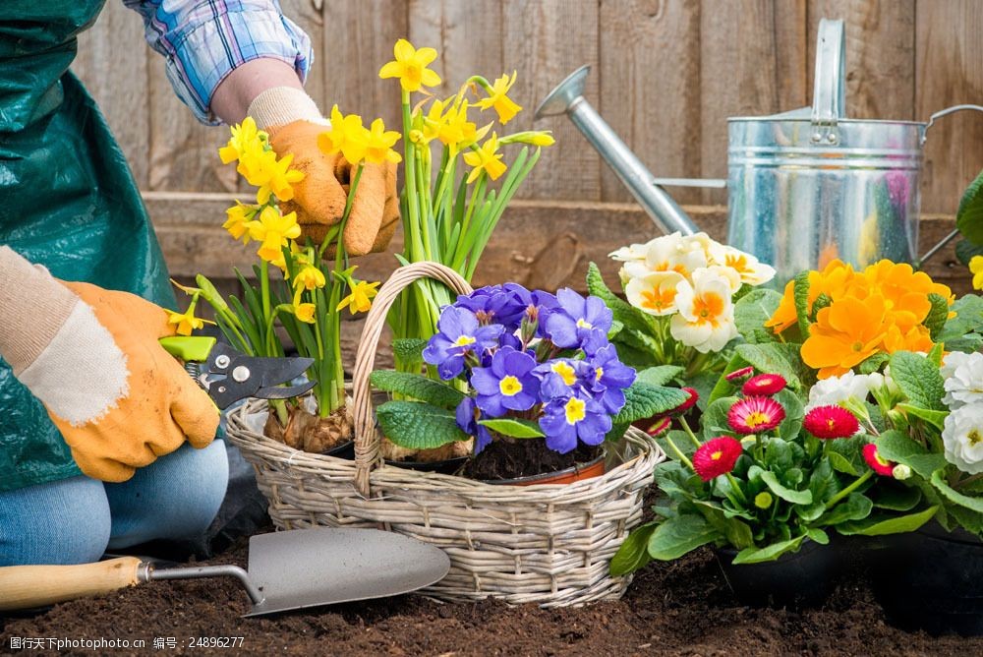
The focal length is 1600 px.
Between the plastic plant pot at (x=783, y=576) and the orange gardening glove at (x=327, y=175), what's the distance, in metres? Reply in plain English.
Around 0.52 m, point to point.

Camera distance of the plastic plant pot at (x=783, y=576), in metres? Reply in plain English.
1.33 m, roughly.

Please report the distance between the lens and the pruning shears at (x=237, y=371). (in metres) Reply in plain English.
It's 1.37 m away.

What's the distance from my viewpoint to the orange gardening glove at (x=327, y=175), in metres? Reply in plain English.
Roughly 1.40 m.

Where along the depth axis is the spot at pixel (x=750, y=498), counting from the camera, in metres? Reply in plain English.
Roughly 1.32 m.

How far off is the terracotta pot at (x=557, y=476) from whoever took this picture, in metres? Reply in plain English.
Somewhere near 1.34 m.

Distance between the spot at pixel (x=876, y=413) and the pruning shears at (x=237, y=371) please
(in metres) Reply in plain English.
0.56 m

